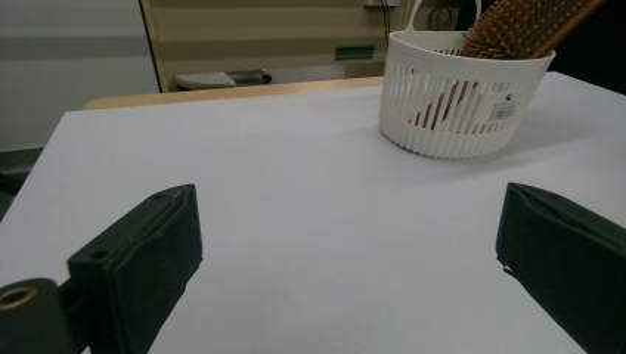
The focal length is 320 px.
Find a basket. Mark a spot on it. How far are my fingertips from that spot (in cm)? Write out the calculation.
Where the fingertips would meet: at (340, 198), depth ≈ 11.4 cm
Basket: at (455, 99), depth ≈ 28.2 cm
Forward = object depth − fingertip depth = 28.2 − 11.4 = 16.8 cm
Right of the fingertips ≈ 11.6 cm
Down from the fingertips ≈ -7.6 cm
Distance = √(forward² + right² + down²) = √(16.8² + 11.6² + (-7.6)²) = 21.8 cm
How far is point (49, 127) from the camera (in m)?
1.226
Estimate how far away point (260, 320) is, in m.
0.174
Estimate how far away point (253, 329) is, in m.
0.170
